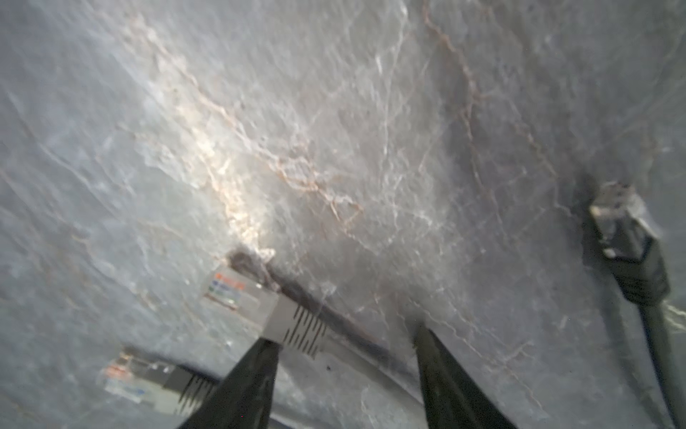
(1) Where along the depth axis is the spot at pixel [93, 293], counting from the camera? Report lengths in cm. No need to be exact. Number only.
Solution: 9
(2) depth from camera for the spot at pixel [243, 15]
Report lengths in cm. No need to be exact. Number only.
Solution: 6
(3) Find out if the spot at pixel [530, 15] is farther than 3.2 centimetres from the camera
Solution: Yes.
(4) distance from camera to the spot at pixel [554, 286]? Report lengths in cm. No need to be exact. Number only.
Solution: 9
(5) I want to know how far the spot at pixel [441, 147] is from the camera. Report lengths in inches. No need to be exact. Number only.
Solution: 3
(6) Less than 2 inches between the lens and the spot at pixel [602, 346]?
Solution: No.
